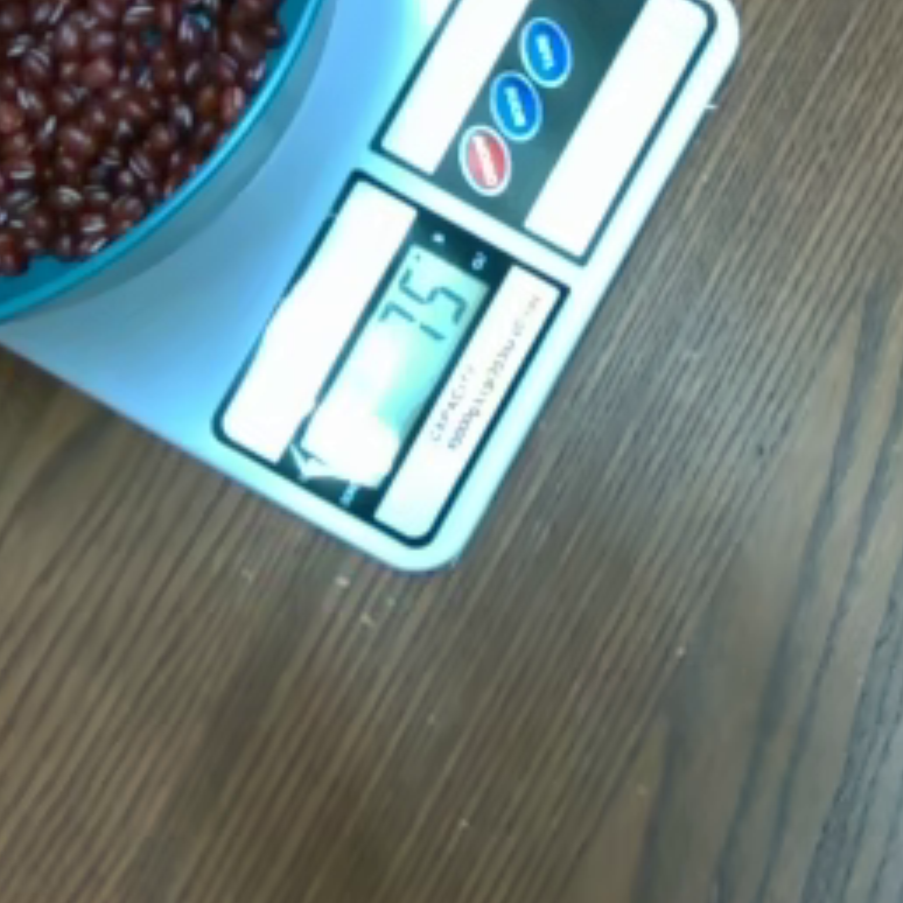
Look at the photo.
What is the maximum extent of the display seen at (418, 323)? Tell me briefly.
I'd guess 5.5 centimeters.
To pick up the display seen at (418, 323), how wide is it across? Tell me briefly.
Approximately 2.0 centimeters.
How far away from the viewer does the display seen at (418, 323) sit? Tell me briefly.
The camera is 25.6 centimeters from the display seen at (418, 323).
